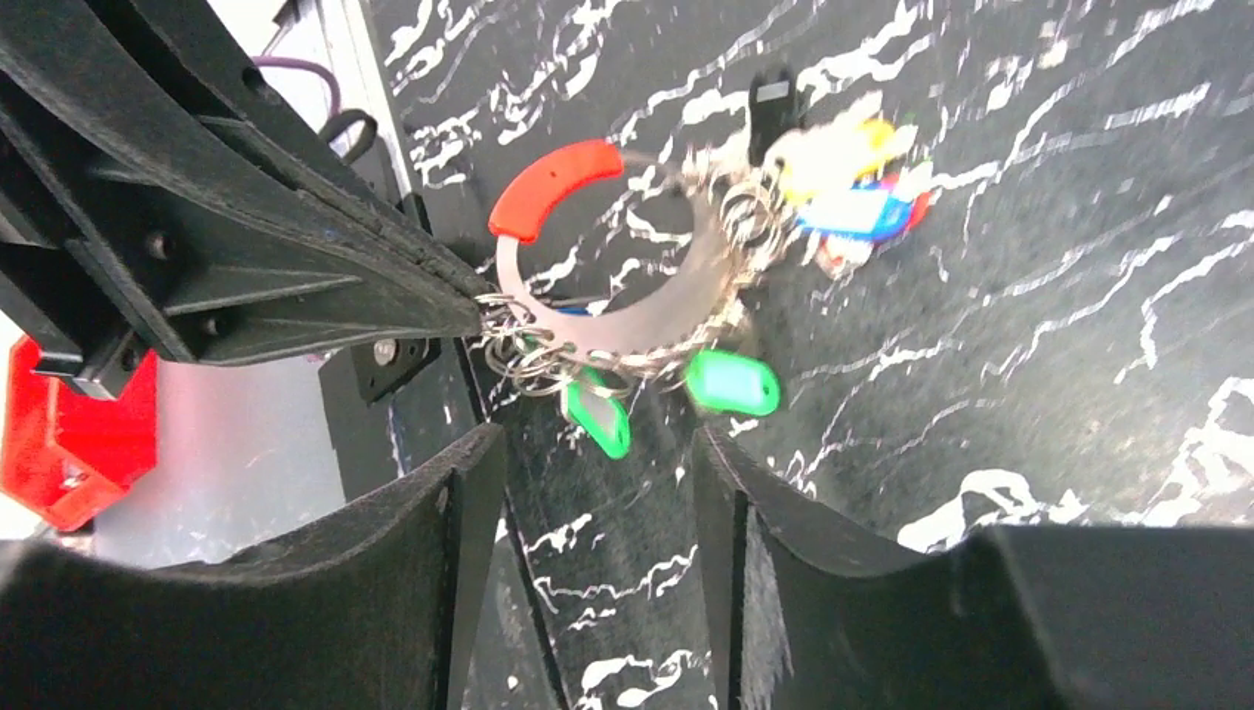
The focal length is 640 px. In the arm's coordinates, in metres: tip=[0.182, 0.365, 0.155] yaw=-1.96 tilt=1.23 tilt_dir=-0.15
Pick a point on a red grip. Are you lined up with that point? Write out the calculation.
Red grip: at (581, 163)
Spot straight below the gripper: (787, 483)
Offset right in the picture ≈ -0.036 m
Offset up in the picture ≈ 0.109 m
Picture right, in the arm's axes = (cos(yaw), sin(yaw)) = (cos(-1.96), sin(-1.96)) = (-0.379, -0.925)
Picture up, in the arm's axes = (-sin(yaw), cos(yaw)) = (0.925, -0.379)
Move = offset right × picture right + offset up × picture up = -0.036 × (-0.379, -0.925) + 0.109 × (0.925, -0.379) = (0.114, -0.008) m
Goal = tip + move = (0.182, 0.365) + (0.114, -0.008) = (0.296, 0.357) m
Length of the move = √(0.114² + (-0.008)²) = 0.114 m
Lined up (within 0.02 m)? 0.114 ≥ 0.02, so no
